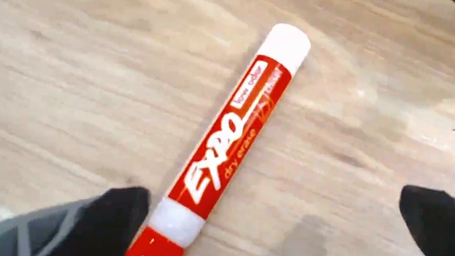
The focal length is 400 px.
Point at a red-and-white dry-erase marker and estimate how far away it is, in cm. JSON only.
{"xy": [175, 221], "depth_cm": 13.5}
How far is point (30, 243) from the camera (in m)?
0.075
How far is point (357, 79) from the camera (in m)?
0.177
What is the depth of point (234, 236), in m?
0.144
